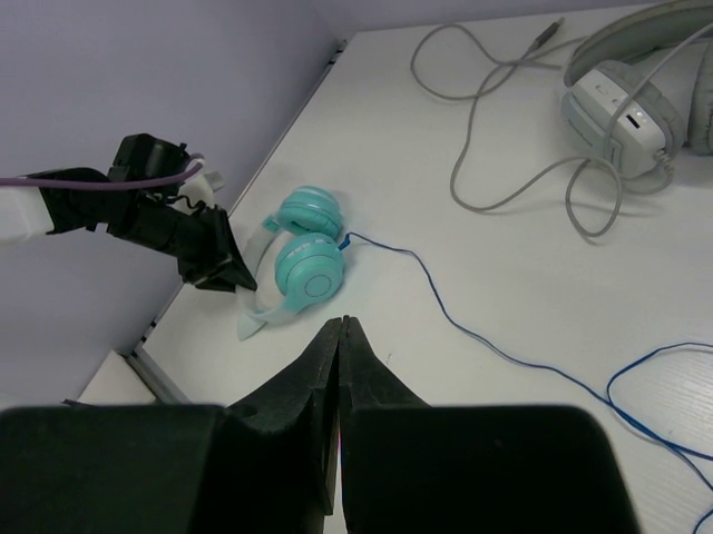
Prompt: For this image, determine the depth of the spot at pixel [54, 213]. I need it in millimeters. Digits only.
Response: 417

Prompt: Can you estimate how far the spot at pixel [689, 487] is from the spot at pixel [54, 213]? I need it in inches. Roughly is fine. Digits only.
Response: 22

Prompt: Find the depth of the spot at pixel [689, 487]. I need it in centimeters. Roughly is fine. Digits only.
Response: 30

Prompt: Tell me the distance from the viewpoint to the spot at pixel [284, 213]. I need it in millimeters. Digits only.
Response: 580

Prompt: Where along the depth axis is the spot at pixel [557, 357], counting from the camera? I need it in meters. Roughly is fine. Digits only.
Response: 0.38

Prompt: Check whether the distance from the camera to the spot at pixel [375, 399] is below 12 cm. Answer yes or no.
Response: Yes.

